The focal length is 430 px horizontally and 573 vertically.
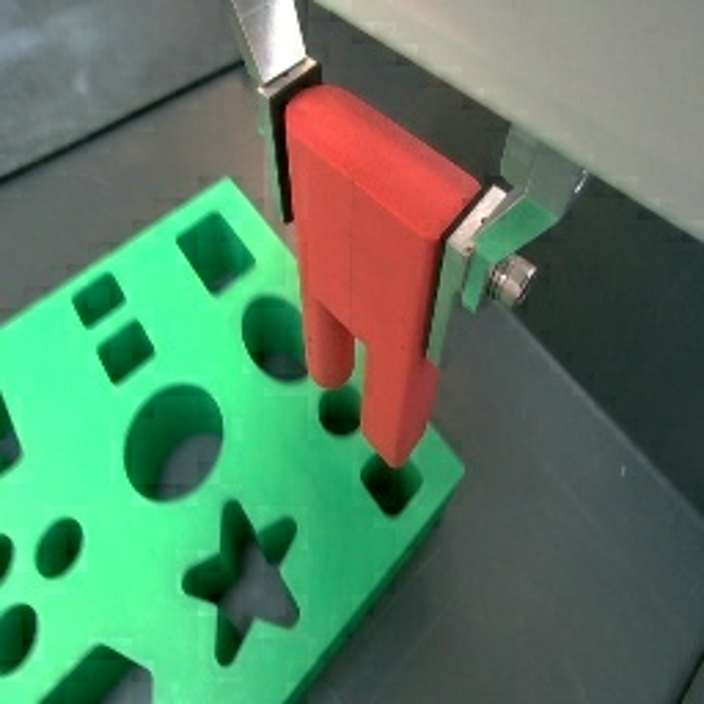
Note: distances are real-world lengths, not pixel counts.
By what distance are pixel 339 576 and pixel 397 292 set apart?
124mm

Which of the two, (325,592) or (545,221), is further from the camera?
(325,592)

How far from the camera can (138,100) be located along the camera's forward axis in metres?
0.426

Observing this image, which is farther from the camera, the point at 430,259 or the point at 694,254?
the point at 694,254

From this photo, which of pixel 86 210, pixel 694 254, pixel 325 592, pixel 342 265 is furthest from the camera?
pixel 86 210

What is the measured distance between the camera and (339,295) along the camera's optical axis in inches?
5.72

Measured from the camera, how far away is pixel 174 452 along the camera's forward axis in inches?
10.82

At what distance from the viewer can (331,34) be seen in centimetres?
38.3

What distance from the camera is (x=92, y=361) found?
0.250 m

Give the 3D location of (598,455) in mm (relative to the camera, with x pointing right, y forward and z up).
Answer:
(171, 287, -52)

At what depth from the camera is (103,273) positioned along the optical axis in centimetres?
27.7

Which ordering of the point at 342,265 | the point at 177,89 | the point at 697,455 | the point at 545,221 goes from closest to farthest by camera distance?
the point at 545,221, the point at 342,265, the point at 697,455, the point at 177,89

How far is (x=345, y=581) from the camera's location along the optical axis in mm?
202

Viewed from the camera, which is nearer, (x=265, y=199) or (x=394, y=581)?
(x=394, y=581)

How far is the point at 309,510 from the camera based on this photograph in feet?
0.710

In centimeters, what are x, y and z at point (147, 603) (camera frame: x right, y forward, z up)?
(-9.1, 19.6, -8.7)

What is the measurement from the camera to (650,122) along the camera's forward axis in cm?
6.2

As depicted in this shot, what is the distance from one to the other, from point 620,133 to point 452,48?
3.1cm

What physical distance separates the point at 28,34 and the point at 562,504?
1.690 ft

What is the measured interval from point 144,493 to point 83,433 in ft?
0.133

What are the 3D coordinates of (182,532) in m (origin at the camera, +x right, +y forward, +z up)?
(-0.079, 0.210, -0.067)

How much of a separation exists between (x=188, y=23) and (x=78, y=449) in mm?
361

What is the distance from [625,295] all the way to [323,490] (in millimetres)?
207
